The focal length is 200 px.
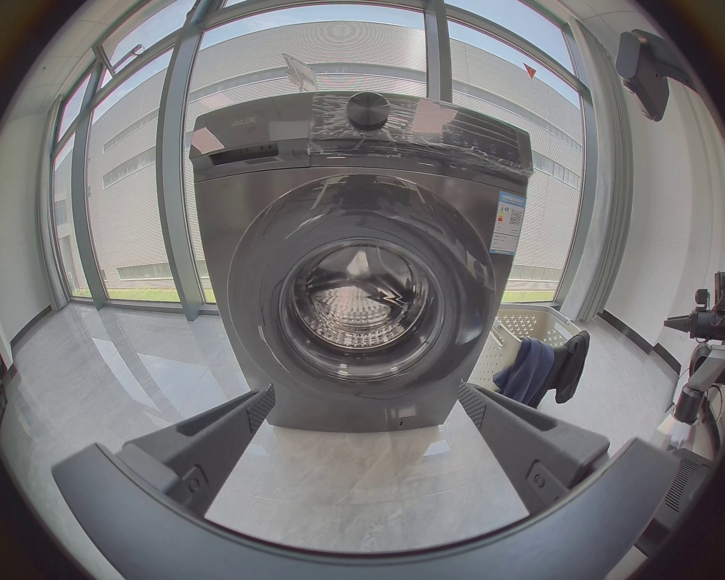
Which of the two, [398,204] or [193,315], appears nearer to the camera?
[398,204]

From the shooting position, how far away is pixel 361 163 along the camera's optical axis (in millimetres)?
244

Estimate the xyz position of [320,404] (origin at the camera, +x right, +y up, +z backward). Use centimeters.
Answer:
(-11.0, -30.0, -46.5)

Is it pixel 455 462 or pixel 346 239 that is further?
pixel 455 462

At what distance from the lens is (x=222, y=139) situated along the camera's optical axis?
209 millimetres

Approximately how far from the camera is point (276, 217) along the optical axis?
24.7 cm

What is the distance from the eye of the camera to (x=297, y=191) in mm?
232

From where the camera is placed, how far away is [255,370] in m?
0.41

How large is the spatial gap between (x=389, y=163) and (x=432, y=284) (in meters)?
0.20

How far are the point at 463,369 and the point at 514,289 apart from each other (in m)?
1.30

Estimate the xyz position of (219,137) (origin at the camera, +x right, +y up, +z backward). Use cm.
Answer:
(-21.6, 23.0, -20.8)

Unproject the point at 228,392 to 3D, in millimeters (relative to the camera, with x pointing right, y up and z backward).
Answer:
(-531, -407, -635)

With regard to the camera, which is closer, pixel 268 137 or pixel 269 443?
pixel 268 137

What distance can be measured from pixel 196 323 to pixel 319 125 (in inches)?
53.09

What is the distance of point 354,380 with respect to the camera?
40.6cm

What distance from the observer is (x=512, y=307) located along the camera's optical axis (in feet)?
2.19

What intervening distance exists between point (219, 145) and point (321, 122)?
6.23 inches

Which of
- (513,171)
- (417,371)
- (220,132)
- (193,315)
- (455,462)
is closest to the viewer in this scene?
(220,132)

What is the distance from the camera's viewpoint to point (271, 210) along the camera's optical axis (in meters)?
0.24

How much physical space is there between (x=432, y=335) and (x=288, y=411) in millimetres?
447

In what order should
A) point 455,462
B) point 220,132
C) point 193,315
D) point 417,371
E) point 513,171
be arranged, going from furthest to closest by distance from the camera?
point 193,315 > point 455,462 > point 417,371 > point 513,171 > point 220,132

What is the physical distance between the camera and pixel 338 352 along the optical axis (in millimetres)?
460

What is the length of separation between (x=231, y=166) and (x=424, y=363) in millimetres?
491
